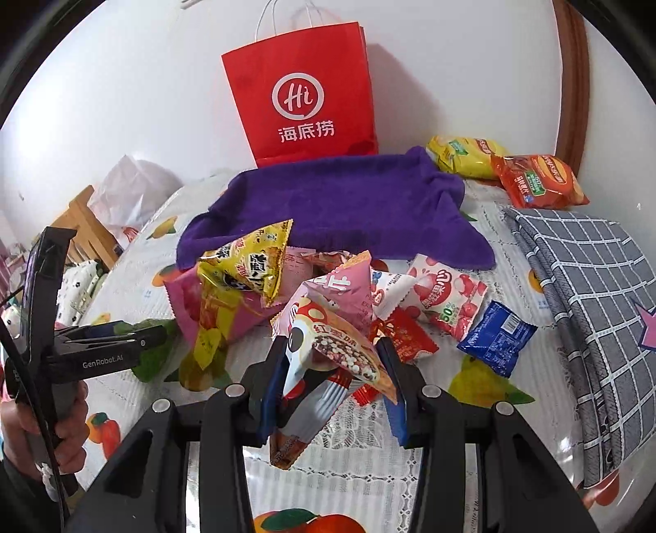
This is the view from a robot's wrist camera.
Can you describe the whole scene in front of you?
You are looking at a table with a fruit-patterned cloth, where your black gripper is holding some colourful snack packets above a pile of others. Behind the pile are a purple cloth and a red paper bag, with a dark checked cloth on the right. A hand is holding a black device on the left.
is the red paper bag near <304, 89> further away than 100 millimetres from cam
Reply YES or NO.
YES
Check: the purple towel near <336, 205> nearer than 100 millimetres to camera? Reply YES or NO.
NO
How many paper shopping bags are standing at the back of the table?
Just one
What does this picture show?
It shows your black gripper among colourful snack packets on a table covered with a fruit-patterned cloth.
